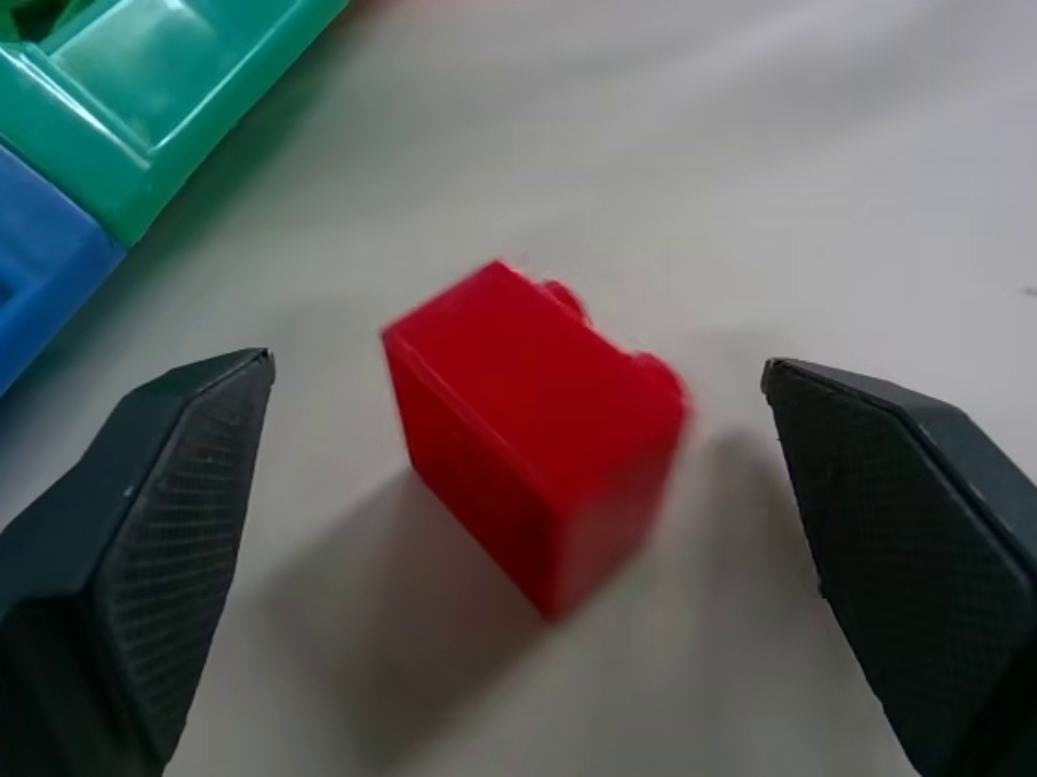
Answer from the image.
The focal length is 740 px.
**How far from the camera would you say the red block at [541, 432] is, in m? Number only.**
0.081

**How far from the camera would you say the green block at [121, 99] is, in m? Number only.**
0.123

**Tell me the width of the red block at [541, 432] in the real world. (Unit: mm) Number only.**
41

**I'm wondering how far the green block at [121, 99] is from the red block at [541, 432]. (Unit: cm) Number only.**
9.4

